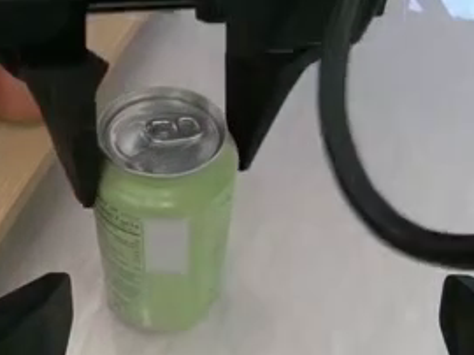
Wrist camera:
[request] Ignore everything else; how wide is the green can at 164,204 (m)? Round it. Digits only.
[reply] 0.06
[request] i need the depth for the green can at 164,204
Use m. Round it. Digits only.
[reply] 0.22
